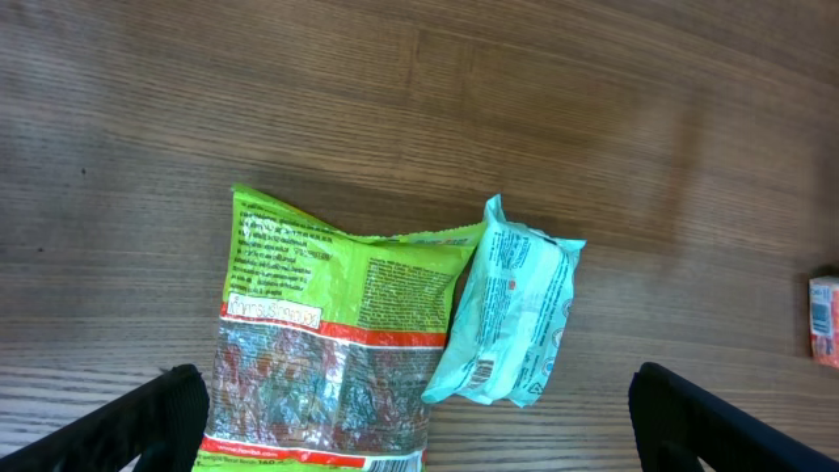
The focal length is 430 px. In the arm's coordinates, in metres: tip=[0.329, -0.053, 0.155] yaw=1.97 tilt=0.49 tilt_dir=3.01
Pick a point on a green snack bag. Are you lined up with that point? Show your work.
Green snack bag: pixel (336, 300)
Where the gripper would land: (350, 290)
Gap right in the image ≈ -0.008 m
Gap up in the image ≈ -0.005 m
Image right, in the arm's axes = (cos(yaw), sin(yaw)) = (cos(1.97), sin(1.97)) = (-0.389, 0.921)
Image up, in the arm's axes = (-sin(yaw), cos(yaw)) = (-0.921, -0.389)
Move = gap right × image right + gap up × image up = -0.008 × (-0.389, 0.921) + (-0.005) × (-0.921, -0.389) = (0.008, -0.005) m
New position = tip + move = (0.329, -0.053) + (0.008, -0.005) = (0.337, -0.058) m
Distance to move = √(0.008² + (-0.005)²) = 0.009 m
Lined up (within 0.02 m)? 0.009 < 0.02, so yes
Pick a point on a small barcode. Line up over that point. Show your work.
Small barcode: pixel (485, 365)
Where the gripper would land: (350, 290)
Gap right in the image ≈ 0.077 m
Gap up in the image ≈ -0.044 m
Image right, in the arm's axes = (cos(yaw), sin(yaw)) = (cos(1.97), sin(1.97)) = (-0.389, 0.921)
Image up, in the arm's axes = (-sin(yaw), cos(yaw)) = (-0.921, -0.389)
Move = gap right × image right + gap up × image up = 0.077 × (-0.389, 0.921) + (-0.044) × (-0.921, -0.389) = (0.011, 0.088) m
New position = tip + move = (0.329, -0.053) + (0.011, 0.088) = (0.340, 0.035) m
Distance to move = √(0.011² + 0.088²) = 0.089 m
Lined up before the move (within 0.02 m)? 0.089 ≥ 0.02, so no
